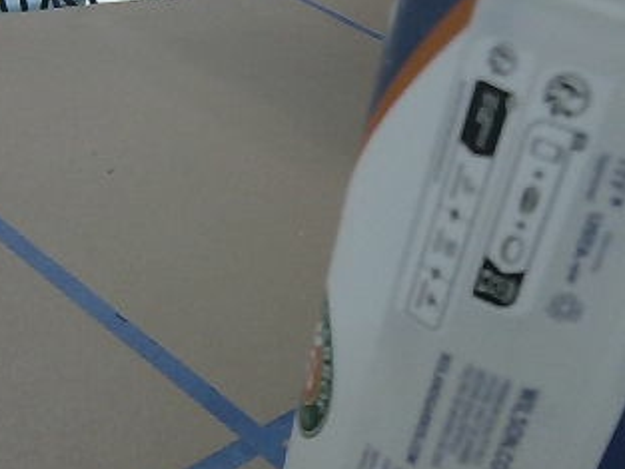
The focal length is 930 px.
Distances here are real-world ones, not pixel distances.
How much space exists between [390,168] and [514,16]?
34mm

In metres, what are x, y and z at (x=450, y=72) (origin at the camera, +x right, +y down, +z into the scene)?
(0.020, -0.023, 0.134)

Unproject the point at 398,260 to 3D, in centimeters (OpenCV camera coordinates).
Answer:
(1.4, 0.4, 14.9)

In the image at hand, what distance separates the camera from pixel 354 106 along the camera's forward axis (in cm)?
60.8

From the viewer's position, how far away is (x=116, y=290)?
0.388 meters

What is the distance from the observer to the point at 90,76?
571 mm

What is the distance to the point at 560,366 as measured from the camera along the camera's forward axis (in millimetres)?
142

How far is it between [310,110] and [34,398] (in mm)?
310

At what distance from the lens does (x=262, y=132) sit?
1.792ft

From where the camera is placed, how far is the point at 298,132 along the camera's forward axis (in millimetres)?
555

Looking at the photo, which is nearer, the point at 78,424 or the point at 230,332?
the point at 78,424

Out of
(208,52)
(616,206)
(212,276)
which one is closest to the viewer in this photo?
(616,206)

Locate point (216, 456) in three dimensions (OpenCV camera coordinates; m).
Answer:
(-0.033, 0.076, 0.317)

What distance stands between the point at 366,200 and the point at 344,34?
0.593 m

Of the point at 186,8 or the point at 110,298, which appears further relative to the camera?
the point at 186,8

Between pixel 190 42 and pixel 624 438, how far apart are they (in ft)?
1.788

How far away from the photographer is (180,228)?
438 mm

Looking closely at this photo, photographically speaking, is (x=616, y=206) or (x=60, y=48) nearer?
(x=616, y=206)

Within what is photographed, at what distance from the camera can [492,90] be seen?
5.10 inches

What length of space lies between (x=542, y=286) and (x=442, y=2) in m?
0.044

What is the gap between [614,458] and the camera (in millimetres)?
150

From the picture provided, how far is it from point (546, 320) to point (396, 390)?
3.0 centimetres

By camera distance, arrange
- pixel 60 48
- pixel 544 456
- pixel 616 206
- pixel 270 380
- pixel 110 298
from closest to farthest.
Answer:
pixel 616 206, pixel 544 456, pixel 270 380, pixel 110 298, pixel 60 48
